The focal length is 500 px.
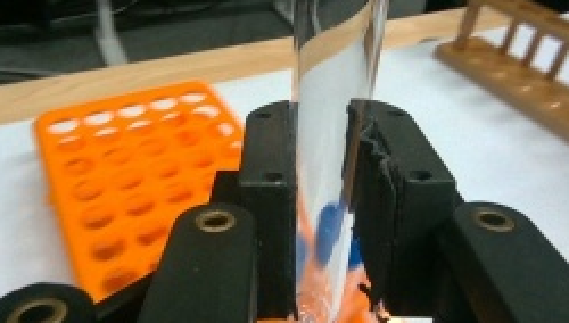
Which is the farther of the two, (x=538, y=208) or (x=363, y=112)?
(x=538, y=208)

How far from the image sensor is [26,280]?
0.932 ft

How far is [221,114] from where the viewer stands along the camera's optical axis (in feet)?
1.122

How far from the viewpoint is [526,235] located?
0.224 ft

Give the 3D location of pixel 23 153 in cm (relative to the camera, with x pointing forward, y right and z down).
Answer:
(36.4, -19.4, -0.6)

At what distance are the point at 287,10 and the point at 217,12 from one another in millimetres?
299

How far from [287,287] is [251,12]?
6.915 feet

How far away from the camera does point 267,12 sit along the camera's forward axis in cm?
209.7

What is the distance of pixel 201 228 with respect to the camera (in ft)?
0.231

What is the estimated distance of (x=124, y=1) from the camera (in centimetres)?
200.6

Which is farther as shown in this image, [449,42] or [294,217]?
[449,42]

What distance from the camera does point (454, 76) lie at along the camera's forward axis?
513mm

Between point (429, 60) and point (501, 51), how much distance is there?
7.6cm

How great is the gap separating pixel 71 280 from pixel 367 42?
26.9 centimetres

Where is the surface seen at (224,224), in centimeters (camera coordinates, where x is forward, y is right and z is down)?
(7.3, -0.9, 0.9)

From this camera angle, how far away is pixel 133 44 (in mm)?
1781

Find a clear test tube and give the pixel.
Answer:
(337, 117)

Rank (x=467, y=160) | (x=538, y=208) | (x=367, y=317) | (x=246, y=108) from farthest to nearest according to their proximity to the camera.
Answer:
(x=246, y=108)
(x=467, y=160)
(x=538, y=208)
(x=367, y=317)
